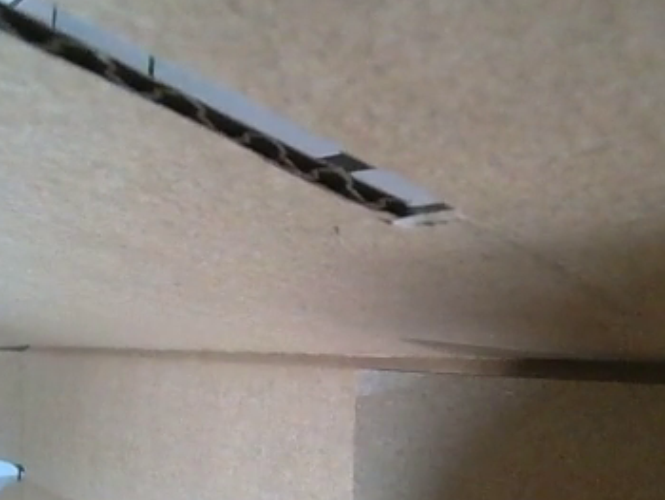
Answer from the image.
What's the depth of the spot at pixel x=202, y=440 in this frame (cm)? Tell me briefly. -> Depth: 18.1 centimeters.
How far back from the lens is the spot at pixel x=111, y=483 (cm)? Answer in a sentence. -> I'd estimate 22.3 centimeters.
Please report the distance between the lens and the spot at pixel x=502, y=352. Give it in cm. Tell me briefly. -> Roughly 11.0 centimeters from the viewpoint.
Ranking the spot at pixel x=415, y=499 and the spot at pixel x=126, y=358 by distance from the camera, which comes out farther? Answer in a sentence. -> My answer is the spot at pixel x=126, y=358.
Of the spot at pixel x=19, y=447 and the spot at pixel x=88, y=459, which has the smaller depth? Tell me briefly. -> Should be the spot at pixel x=88, y=459.
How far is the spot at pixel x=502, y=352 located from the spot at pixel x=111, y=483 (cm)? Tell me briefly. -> Estimated: 15.5 centimeters.
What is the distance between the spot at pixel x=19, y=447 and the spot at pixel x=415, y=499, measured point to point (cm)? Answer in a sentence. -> It's about 22.1 centimeters.
